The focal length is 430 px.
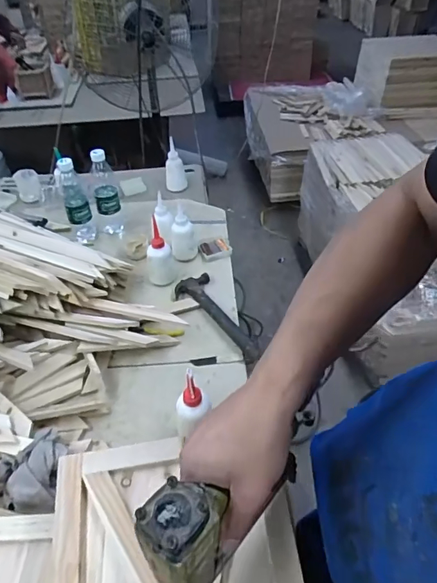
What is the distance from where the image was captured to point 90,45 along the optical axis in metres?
2.22

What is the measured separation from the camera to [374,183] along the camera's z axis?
61.45 inches

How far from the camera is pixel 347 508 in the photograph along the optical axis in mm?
383

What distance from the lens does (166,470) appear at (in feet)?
1.71

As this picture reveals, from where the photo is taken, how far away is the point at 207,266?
1022 millimetres

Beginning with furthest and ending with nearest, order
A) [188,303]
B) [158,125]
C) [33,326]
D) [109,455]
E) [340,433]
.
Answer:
[158,125] → [188,303] → [33,326] → [109,455] → [340,433]

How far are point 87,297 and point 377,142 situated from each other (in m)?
1.43

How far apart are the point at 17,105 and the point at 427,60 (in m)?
2.02

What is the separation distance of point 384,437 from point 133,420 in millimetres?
492

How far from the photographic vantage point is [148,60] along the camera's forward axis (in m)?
1.59

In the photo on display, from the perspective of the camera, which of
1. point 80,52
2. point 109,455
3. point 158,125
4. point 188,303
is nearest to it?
point 109,455

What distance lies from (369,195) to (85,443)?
1259mm

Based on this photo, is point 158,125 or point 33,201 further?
point 158,125

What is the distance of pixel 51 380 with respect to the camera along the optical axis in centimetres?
78.5

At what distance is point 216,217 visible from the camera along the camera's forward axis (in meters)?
1.19

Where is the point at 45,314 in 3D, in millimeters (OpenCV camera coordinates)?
(-335, 44, 833)

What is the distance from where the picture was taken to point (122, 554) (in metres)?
0.46

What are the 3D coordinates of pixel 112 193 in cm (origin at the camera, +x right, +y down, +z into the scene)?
(-27.7, -25.6, 110.5)

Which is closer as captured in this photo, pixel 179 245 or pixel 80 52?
pixel 179 245

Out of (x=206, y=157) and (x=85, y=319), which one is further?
(x=206, y=157)

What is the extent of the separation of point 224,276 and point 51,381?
0.43 meters

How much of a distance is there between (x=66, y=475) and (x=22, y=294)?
40.8 cm

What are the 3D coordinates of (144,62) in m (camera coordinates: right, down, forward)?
(-0.286, -0.884, 1.608)
